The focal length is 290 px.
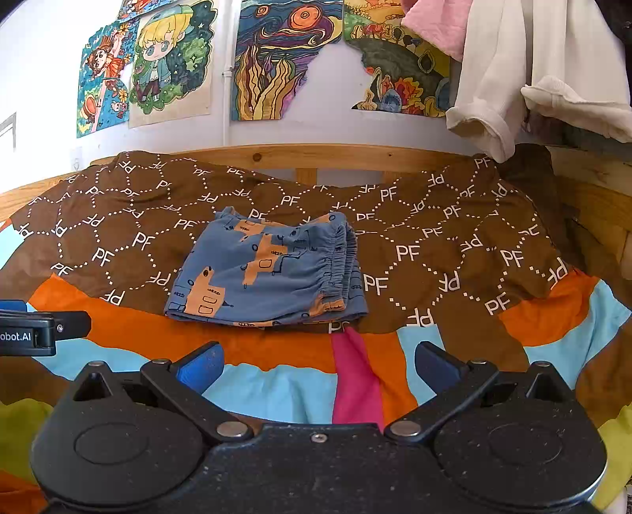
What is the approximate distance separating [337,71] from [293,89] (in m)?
0.111

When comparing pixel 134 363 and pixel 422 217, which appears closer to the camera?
pixel 134 363

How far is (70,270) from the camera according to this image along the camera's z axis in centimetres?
30.4

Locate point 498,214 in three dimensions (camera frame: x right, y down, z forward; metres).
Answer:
(0.260, -0.086, 0.371)

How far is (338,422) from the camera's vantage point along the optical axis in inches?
7.74

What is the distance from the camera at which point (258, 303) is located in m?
0.321

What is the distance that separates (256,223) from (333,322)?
0.192 m

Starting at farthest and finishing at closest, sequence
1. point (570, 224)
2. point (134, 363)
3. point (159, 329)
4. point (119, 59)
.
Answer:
point (119, 59) > point (570, 224) > point (159, 329) > point (134, 363)

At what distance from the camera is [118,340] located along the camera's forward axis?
0.904ft

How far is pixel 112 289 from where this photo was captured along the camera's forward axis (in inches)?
13.12

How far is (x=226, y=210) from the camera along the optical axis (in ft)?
1.491

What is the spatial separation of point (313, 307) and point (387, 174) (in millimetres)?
408

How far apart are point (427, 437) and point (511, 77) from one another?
46.3cm

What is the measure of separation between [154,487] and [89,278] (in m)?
0.408

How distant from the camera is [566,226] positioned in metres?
0.354

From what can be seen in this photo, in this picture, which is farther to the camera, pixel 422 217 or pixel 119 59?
pixel 119 59

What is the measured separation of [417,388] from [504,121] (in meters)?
0.367

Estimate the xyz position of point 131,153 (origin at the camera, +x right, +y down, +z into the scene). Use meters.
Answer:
(-0.388, -0.247, 0.483)

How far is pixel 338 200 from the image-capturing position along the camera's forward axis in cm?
57.3

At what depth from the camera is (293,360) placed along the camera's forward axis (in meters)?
0.272

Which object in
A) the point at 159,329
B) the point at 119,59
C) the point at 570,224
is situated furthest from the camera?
the point at 119,59

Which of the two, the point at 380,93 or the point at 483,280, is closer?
the point at 483,280

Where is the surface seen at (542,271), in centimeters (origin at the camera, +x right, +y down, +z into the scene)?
(26.4, -0.2, 27.9)
